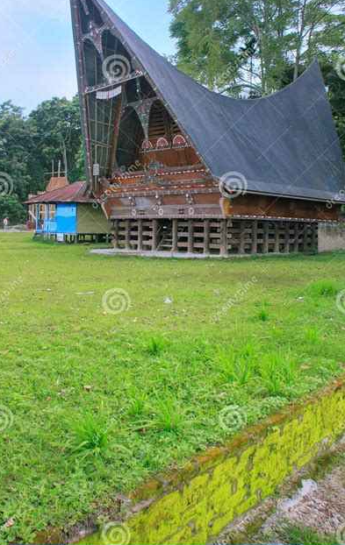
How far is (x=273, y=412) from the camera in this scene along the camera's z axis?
297cm

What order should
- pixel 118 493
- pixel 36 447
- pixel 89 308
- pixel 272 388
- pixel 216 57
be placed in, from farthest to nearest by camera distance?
1. pixel 216 57
2. pixel 89 308
3. pixel 272 388
4. pixel 36 447
5. pixel 118 493

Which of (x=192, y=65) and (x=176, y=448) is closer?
(x=176, y=448)

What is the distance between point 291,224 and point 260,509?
54.9 ft

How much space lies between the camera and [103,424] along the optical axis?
266cm

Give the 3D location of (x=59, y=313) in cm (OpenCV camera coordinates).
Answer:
(-149, 53, 611)

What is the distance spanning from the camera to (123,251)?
1796cm

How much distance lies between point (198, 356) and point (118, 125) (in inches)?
628

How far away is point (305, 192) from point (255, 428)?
1594cm

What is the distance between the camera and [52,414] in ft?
9.72

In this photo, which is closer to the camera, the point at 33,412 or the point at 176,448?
the point at 176,448

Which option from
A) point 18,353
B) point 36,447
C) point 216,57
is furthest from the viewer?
point 216,57

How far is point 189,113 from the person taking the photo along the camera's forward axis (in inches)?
574

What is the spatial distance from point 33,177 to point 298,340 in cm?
5098

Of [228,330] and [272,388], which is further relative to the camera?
[228,330]

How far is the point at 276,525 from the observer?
2.60 metres

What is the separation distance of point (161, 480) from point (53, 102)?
2105 inches

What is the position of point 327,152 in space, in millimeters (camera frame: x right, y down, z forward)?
(7389, -5733, 21811)

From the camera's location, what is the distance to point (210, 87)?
91.0ft

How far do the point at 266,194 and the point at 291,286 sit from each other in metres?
7.55

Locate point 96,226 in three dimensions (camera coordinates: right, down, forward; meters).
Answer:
(-4.56, -2.76, 27.49)

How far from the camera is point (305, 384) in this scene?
3.41 m

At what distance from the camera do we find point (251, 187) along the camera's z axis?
14.5 metres
